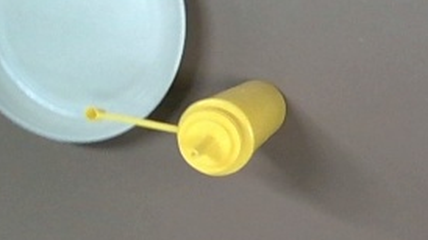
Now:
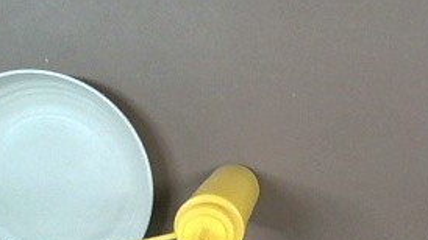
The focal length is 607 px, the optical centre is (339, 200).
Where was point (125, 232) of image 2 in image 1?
[129, 104]
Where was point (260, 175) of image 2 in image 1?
[290, 106]
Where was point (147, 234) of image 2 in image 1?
[151, 116]
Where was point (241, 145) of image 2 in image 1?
[285, 67]
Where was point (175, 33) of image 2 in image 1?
out of view
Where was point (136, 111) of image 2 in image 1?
out of view
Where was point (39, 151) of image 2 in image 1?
out of view
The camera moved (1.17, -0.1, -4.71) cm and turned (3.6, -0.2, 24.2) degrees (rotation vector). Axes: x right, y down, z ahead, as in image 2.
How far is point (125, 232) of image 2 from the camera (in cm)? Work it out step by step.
In image 1: (129, 104)
Lens distortion: small
Without the rotation = (129, 104) rotated by (-3.6, 0.2, -24.2) degrees = (119, 235)
Shift in x = 119 - 125 = -6 px, too small to triangulate
Estimated depth: about 54.7 cm
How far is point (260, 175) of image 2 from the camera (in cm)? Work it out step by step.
In image 1: (290, 106)
Lens distortion: small
Without the rotation = (290, 106) rotated by (-3.6, 0.2, -24.2) degrees = (266, 171)
Shift in x = 266 - 260 = 6 px, too small to triangulate
Estimated depth: about 54.5 cm
